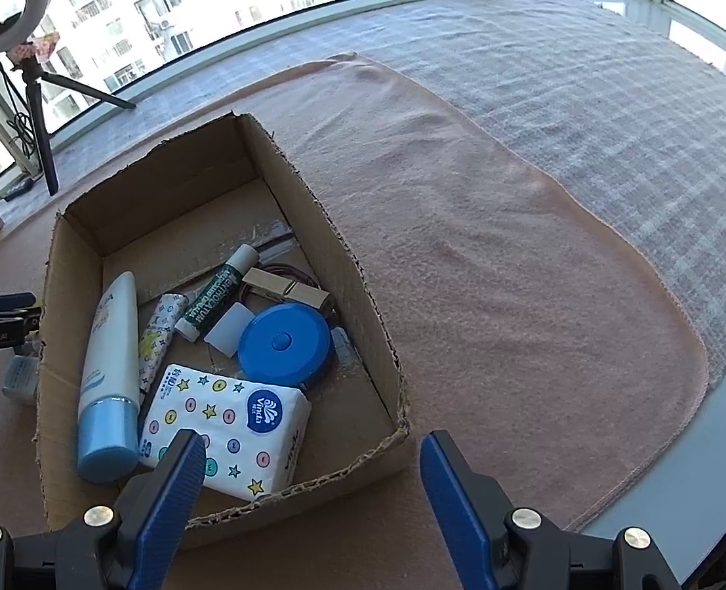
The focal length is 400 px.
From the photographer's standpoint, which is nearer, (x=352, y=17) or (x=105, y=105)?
(x=105, y=105)

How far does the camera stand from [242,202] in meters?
0.296

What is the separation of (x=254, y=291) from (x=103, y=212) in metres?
0.152

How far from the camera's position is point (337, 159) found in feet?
1.046

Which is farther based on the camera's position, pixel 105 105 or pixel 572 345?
pixel 105 105

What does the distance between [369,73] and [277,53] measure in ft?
0.656

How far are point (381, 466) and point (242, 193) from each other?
0.238 meters

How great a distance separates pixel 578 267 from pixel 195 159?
0.921ft

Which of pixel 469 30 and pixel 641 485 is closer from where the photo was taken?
pixel 641 485

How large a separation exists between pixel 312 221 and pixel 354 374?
0.084 m

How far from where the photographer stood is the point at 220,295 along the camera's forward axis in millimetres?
233

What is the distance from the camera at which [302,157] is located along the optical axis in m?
0.328

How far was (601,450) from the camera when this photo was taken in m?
0.169

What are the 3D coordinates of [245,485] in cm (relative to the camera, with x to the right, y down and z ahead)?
(-4.7, 7.9, 14.9)

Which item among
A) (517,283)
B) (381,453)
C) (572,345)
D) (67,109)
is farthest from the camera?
(67,109)

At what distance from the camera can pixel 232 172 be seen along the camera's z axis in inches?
11.81

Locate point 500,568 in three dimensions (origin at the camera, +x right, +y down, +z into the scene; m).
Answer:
(0.029, 0.052, 0.062)

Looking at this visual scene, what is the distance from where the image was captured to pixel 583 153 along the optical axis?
299 millimetres

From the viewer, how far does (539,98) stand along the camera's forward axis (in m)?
0.356

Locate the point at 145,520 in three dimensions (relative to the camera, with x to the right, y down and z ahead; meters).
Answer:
(-0.044, 0.047, 0.066)

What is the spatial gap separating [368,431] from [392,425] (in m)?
0.012

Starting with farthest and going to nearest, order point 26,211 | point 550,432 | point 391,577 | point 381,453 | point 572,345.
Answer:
1. point 26,211
2. point 572,345
3. point 550,432
4. point 391,577
5. point 381,453

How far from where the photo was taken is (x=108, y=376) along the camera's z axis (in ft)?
0.560
